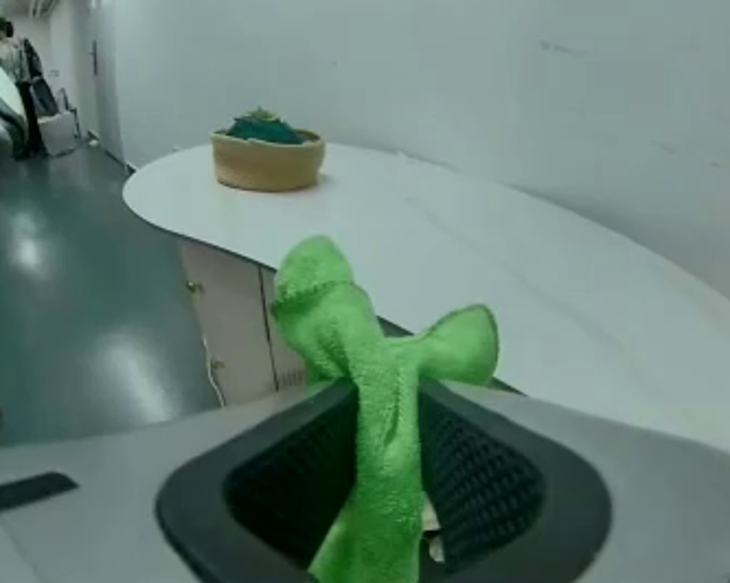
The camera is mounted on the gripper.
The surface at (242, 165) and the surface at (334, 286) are 49 cm apart.
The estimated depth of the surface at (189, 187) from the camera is 54 cm.
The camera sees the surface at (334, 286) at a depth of 13 cm.
